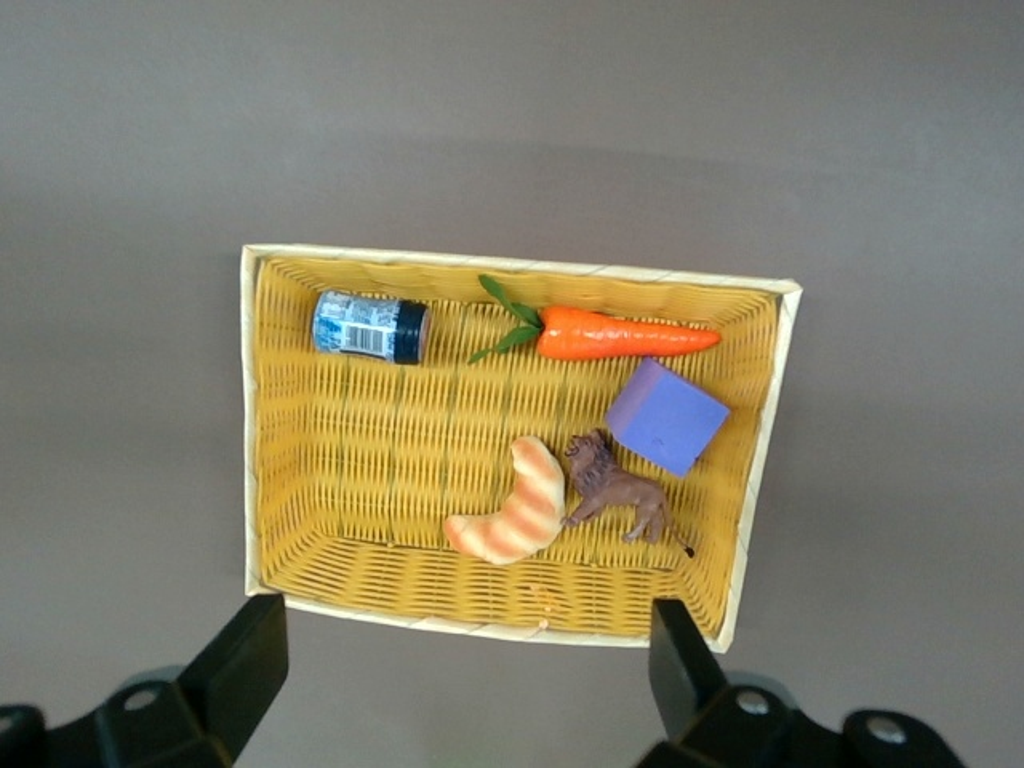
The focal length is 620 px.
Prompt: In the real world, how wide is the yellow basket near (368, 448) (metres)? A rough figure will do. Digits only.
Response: 0.38

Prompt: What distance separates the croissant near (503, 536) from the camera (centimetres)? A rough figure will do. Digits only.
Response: 50

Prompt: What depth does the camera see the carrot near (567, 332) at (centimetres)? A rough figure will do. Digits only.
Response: 46

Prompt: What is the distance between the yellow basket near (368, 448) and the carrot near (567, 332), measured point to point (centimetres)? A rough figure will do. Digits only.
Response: 20

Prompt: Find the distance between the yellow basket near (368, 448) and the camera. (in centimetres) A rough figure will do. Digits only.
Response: 52

